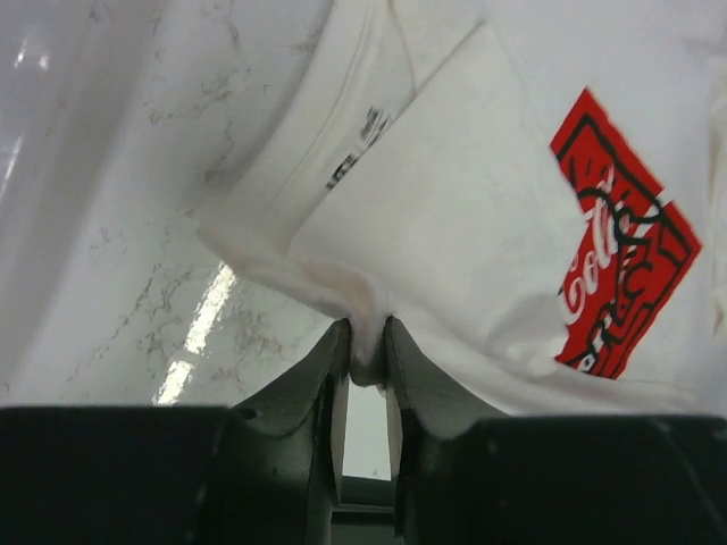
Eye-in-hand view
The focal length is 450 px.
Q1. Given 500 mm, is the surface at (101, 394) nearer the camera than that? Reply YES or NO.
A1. YES

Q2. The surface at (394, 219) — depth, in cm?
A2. Depth: 25.6 cm.

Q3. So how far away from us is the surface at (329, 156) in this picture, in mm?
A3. Somewhere near 226 mm.

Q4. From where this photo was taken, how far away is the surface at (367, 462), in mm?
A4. Its depth is about 307 mm.

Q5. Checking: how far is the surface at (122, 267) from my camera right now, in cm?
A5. 19.3 cm from the camera.

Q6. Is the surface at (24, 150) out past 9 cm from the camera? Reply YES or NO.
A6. YES

